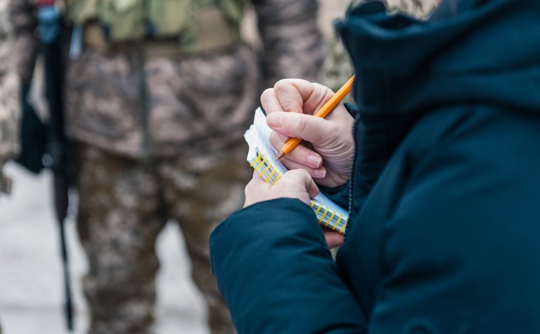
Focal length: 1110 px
Quick one: depth of the orange pencil seen at (319, 114)? Don't use digits. Ninety-seven centimetres.
From the notebook spiral binding seen at (317, 206), how far is the small notepad seen at (277, 170)? Don't use digits. Five centimetres.
